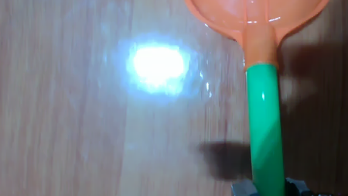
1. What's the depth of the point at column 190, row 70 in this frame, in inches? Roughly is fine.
The depth is 11 in.
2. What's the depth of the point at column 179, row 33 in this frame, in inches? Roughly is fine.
The depth is 11 in.
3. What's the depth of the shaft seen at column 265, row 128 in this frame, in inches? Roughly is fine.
The depth is 7 in.
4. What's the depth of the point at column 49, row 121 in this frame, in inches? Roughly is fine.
The depth is 12 in.
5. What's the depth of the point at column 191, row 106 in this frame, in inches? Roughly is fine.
The depth is 11 in.
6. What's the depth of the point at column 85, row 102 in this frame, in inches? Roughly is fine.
The depth is 11 in.
